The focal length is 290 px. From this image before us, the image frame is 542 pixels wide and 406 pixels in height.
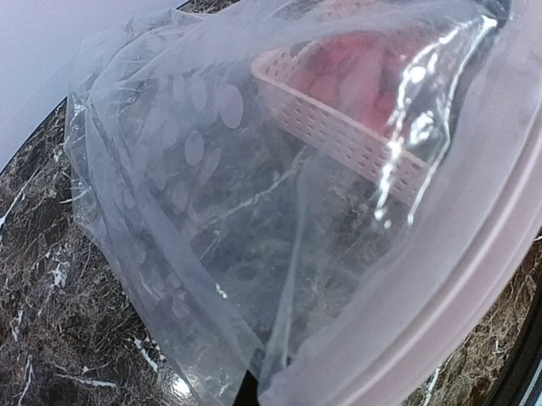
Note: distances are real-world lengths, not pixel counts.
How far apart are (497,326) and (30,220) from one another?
585mm

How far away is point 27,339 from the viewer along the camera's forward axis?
0.248 metres

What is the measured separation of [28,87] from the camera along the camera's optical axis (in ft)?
1.085

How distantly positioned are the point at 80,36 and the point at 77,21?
0.028 meters

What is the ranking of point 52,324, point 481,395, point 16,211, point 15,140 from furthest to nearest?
point 15,140, point 16,211, point 52,324, point 481,395

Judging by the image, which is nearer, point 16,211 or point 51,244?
point 51,244

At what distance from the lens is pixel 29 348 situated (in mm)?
245

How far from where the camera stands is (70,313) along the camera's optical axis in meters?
0.260

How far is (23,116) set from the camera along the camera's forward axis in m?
0.350

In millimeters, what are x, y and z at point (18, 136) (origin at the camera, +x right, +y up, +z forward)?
(-415, 115, 360)

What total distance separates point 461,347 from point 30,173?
587 mm

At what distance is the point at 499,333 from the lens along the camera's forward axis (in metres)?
0.220

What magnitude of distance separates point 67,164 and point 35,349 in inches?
9.68

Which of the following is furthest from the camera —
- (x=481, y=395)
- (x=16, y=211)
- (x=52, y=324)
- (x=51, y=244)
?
(x=16, y=211)

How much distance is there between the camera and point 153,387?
0.231 m

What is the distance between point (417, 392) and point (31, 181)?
1.779ft

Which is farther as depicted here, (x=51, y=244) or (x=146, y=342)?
(x=51, y=244)

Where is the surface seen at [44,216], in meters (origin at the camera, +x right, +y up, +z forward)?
(-0.286, -0.017, 0.305)

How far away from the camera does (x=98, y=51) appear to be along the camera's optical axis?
367 mm

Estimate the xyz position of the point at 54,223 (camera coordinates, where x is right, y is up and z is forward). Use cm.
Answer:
(-26.3, -2.4, 30.0)

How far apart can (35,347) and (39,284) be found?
0.259ft

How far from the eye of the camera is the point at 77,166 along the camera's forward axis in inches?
12.71
